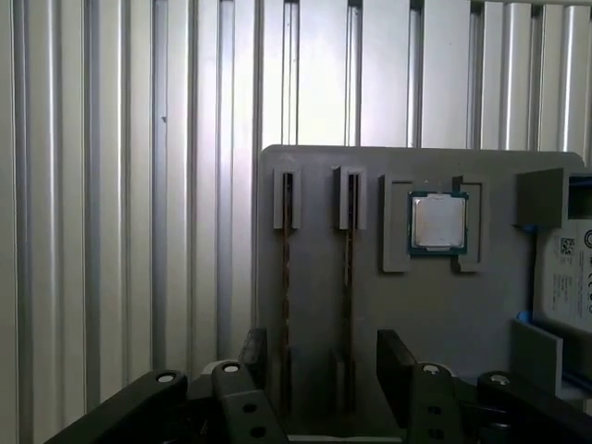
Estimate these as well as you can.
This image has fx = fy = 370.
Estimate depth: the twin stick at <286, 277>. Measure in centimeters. Roughly 21.6cm.
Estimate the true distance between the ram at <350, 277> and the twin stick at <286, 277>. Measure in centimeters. Roughly 3.7cm.
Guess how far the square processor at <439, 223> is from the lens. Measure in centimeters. Roughly 21.2cm.
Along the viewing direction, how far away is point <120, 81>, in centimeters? Roughly 21.5cm.
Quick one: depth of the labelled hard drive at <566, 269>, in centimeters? Roughly 20.0cm.
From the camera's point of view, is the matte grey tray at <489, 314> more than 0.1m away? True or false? True.
